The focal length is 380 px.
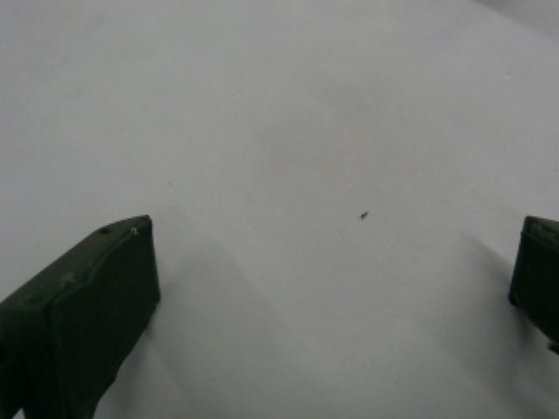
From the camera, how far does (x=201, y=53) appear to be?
13.9 centimetres

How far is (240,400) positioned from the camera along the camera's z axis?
0.286ft

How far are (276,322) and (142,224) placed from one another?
0.040m

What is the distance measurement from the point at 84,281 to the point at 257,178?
0.061 meters

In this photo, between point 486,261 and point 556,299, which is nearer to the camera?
point 556,299

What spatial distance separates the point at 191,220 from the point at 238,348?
1.48 inches

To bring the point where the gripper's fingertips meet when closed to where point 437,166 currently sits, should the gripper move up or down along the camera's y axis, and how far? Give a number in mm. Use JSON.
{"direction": "up", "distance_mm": 19}

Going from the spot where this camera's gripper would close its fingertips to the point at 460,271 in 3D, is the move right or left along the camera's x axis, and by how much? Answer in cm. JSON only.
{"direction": "right", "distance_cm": 3.3}

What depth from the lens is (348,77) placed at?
13.0 cm

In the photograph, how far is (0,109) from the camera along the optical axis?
132mm

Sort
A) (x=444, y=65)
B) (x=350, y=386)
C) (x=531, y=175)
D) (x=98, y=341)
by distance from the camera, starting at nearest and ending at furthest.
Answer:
(x=98, y=341)
(x=350, y=386)
(x=531, y=175)
(x=444, y=65)

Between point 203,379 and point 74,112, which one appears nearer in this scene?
point 203,379

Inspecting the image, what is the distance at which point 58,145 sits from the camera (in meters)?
0.123

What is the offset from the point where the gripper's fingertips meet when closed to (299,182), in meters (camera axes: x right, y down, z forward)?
(-0.009, -0.014, 0.000)

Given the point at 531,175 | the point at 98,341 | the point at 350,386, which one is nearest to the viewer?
the point at 98,341

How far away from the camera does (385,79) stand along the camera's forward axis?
12.9 centimetres

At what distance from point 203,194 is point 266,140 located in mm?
26

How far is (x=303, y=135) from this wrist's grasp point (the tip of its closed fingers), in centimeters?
3.2

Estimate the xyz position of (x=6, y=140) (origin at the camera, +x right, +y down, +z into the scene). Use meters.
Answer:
(-0.087, -0.022, 0.125)

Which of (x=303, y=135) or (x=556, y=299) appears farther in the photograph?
(x=303, y=135)

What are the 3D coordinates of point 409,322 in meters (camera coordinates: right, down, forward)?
(0.032, 0.028, 0.093)

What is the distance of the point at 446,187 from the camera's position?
10.9cm

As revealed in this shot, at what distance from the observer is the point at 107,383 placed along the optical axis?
0.224ft

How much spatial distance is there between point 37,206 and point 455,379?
0.121 metres

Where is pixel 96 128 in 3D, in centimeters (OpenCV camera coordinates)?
(-5.9, -2.6, 12.6)

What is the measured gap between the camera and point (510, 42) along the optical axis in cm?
13.5

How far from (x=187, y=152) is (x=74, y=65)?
0.060 metres
